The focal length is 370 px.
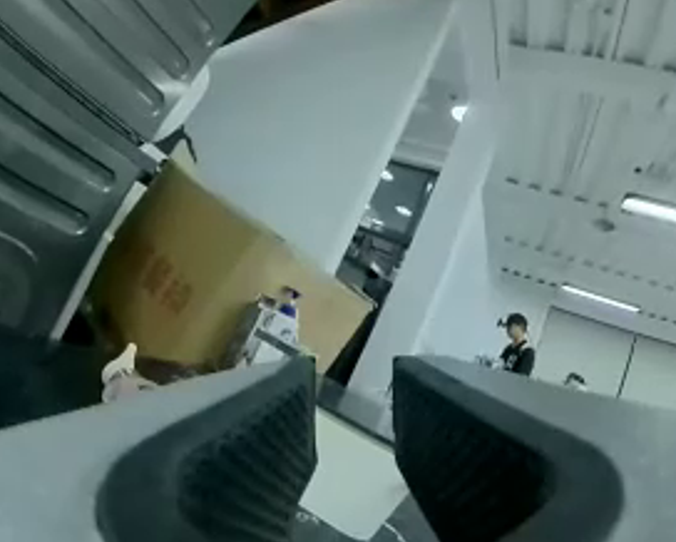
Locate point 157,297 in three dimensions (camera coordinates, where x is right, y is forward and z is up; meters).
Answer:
(-0.410, 0.836, -0.072)

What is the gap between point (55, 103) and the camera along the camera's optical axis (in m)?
0.497

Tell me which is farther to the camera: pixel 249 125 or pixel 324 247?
pixel 249 125

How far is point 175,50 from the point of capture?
2.050 feet

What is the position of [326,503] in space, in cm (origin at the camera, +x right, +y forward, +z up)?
(-2.2, 68.2, -43.5)

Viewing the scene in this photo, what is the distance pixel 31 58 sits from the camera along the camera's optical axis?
42.8 centimetres

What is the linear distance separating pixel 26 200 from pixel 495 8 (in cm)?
205.4

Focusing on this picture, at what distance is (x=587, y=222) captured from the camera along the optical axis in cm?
363.6

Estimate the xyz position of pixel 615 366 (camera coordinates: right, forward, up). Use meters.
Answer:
(4.373, 5.339, -1.753)

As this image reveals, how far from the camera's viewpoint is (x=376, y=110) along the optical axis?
150.6 centimetres

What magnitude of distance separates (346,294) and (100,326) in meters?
0.650

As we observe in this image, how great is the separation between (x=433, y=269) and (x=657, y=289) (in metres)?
4.457

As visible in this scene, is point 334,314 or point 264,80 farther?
point 264,80

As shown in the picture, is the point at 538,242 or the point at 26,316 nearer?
the point at 26,316

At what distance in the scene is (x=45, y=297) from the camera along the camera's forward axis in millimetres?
634

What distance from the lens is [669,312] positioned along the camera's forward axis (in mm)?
4885

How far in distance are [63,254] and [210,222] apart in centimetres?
31.8

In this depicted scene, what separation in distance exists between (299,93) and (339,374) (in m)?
1.545

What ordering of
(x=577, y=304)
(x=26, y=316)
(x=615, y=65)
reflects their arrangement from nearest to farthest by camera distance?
1. (x=26, y=316)
2. (x=615, y=65)
3. (x=577, y=304)

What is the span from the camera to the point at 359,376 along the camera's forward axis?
2111 mm

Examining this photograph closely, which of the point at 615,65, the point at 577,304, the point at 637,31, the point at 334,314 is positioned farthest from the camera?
the point at 577,304

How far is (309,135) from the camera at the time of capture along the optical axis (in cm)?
159.2

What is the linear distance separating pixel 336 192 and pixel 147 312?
86.5cm
